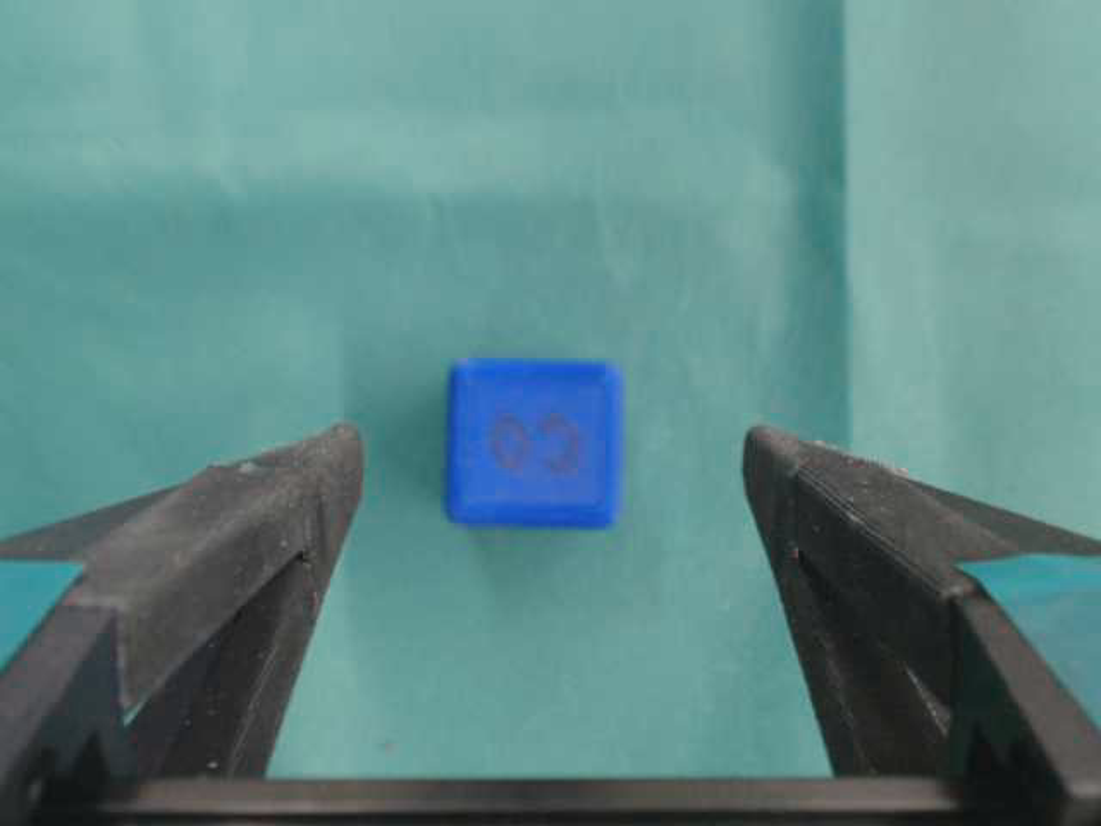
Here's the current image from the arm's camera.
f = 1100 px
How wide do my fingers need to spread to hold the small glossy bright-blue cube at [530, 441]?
39 mm
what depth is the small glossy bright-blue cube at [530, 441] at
245 mm
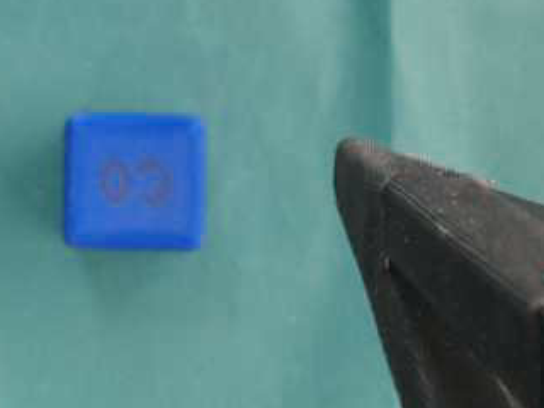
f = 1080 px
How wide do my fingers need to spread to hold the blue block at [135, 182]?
39 mm
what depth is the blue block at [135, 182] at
302 mm
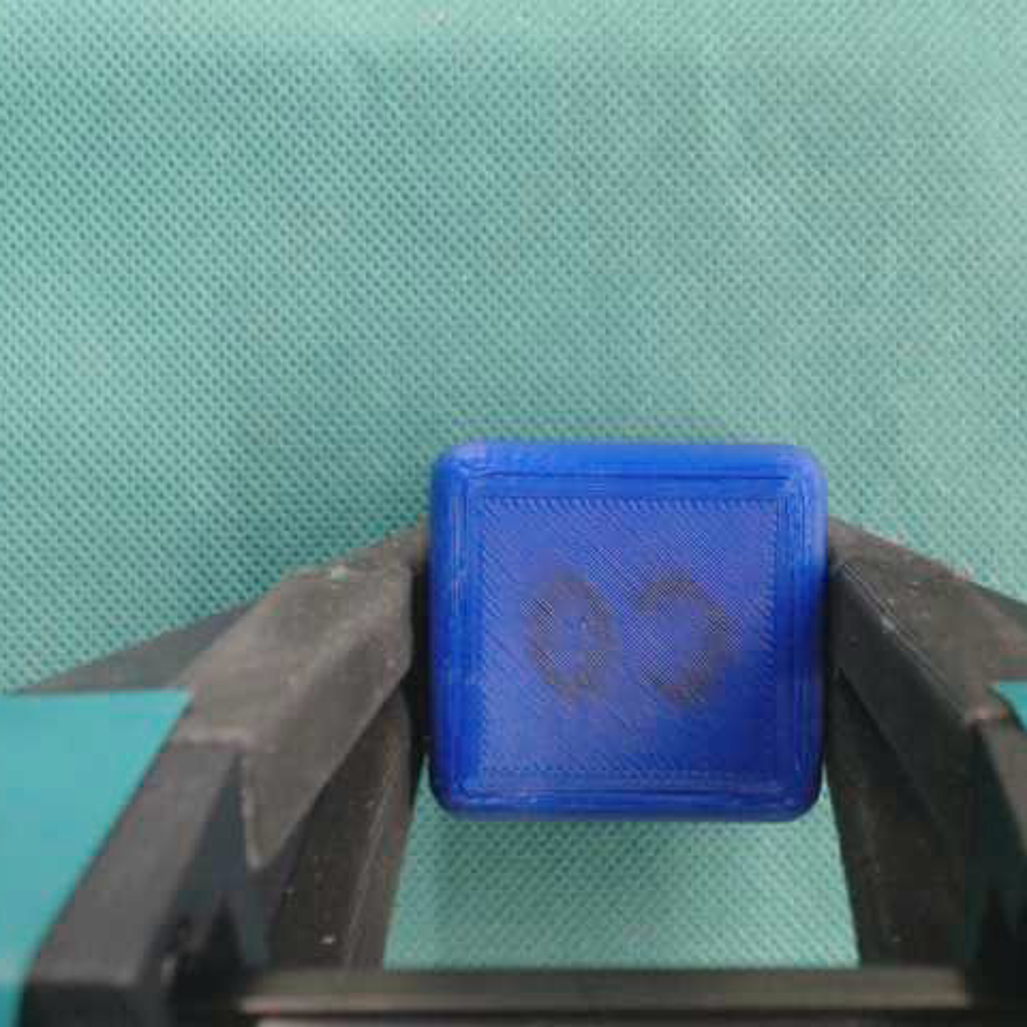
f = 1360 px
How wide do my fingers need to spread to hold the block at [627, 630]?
39 mm
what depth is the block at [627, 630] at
136 mm
